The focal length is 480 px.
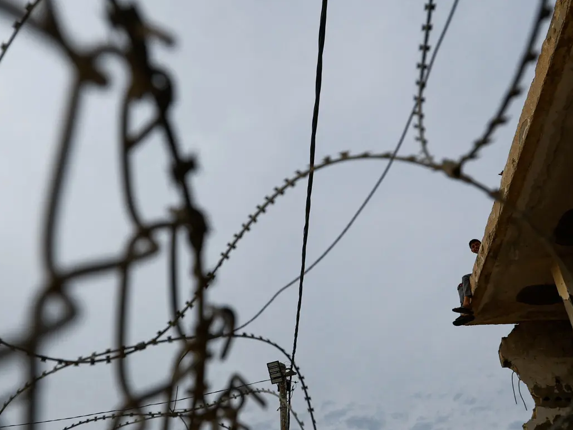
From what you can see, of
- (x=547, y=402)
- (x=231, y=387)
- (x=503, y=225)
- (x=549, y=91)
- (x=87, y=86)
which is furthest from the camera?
(x=547, y=402)

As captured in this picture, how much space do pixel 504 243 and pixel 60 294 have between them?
17.1 feet

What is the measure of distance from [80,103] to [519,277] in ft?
19.3

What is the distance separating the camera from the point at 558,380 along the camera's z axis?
660cm

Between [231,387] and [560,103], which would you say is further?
[560,103]

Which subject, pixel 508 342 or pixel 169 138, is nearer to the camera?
pixel 169 138

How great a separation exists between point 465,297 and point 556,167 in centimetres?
248

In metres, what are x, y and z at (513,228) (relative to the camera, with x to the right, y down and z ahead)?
(2.45, 0.14, 5.17)

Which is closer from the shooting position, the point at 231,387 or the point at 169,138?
the point at 169,138

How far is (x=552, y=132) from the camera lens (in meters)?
4.37

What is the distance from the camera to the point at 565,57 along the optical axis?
3890 mm

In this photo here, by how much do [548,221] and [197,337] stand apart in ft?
15.9

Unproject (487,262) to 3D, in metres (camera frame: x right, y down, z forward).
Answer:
(2.39, 0.57, 5.67)

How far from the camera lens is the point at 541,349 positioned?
6.83 meters

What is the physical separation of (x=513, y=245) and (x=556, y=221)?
19.8 inches

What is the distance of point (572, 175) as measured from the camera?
4730mm

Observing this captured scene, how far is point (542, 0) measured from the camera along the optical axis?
2098 mm

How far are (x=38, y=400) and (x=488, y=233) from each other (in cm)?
528

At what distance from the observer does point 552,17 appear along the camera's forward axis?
3.97 m

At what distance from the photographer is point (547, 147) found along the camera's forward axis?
177 inches

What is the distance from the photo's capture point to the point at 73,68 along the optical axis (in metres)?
1.14

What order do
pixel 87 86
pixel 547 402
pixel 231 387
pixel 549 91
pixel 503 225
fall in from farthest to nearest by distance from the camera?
pixel 547 402 > pixel 503 225 > pixel 549 91 > pixel 231 387 > pixel 87 86

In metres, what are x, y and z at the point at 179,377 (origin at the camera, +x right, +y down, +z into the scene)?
(-0.33, 0.50, 1.47)
